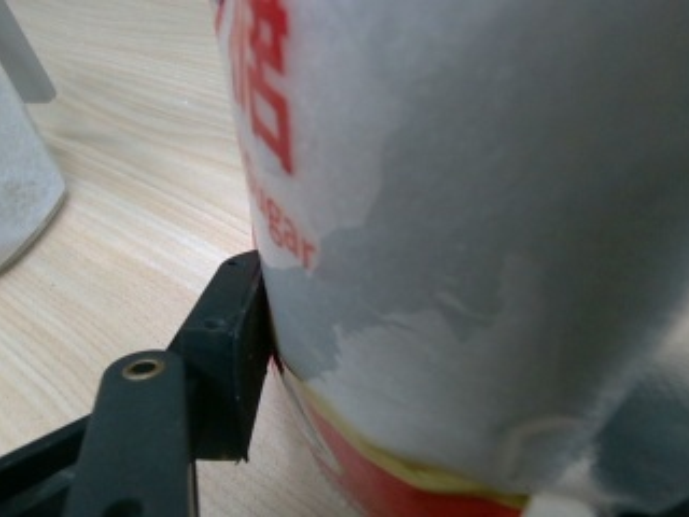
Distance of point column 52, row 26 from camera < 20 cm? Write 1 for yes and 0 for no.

0

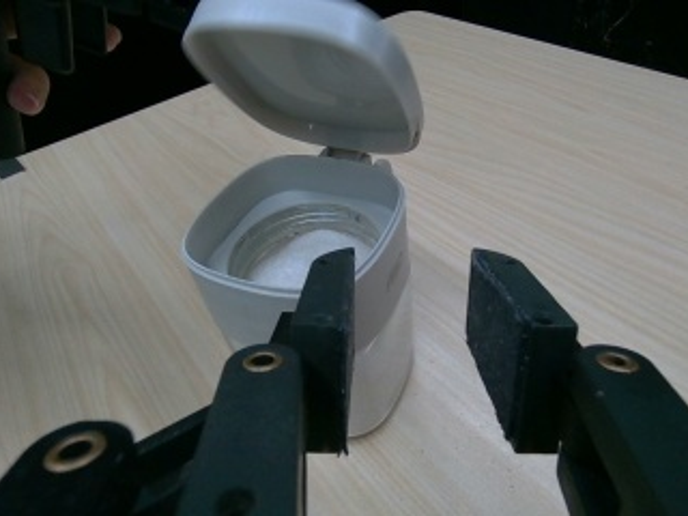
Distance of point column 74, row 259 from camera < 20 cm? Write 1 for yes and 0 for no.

0

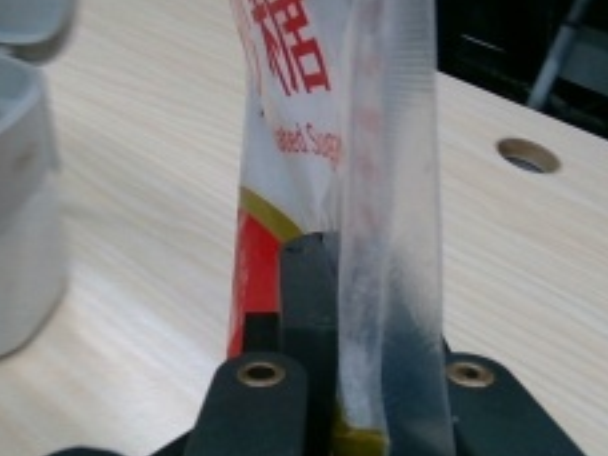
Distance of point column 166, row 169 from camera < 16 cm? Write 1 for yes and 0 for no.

0

